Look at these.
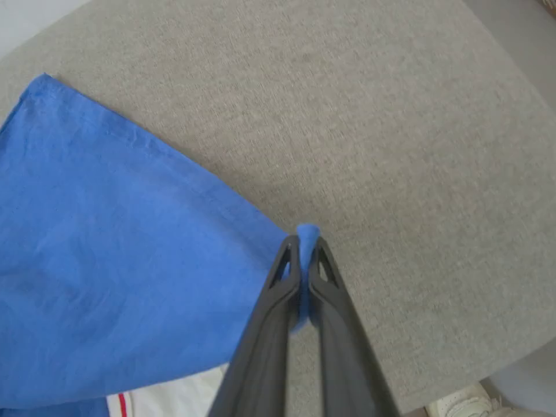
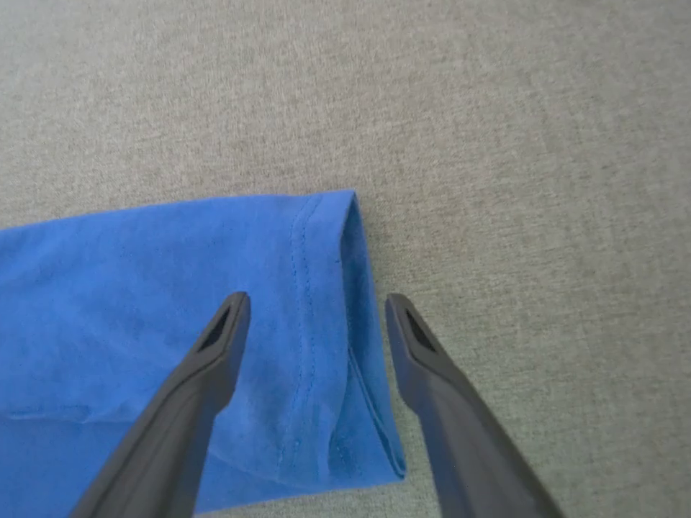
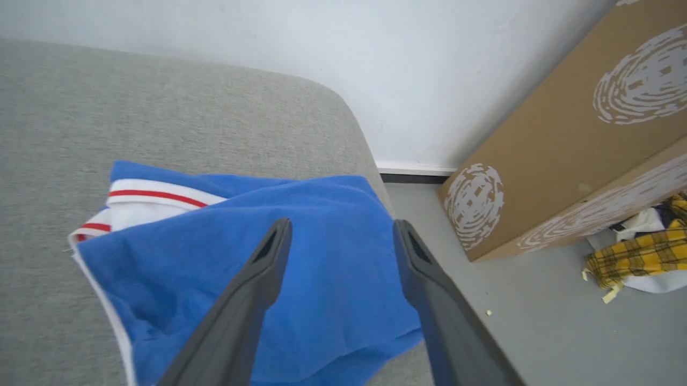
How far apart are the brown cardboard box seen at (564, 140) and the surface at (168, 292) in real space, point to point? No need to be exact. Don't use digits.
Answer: Sixty-six centimetres.
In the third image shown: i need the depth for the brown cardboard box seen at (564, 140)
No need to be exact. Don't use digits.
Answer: Fifty-one centimetres.
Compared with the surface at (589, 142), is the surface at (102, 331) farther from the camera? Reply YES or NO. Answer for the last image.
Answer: NO.
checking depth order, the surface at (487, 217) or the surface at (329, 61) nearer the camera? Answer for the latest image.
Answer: The surface at (329, 61).
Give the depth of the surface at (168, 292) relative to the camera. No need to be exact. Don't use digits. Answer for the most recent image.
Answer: Fifteen centimetres.
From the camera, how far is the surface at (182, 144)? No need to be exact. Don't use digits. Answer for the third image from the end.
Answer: Twenty-four centimetres.
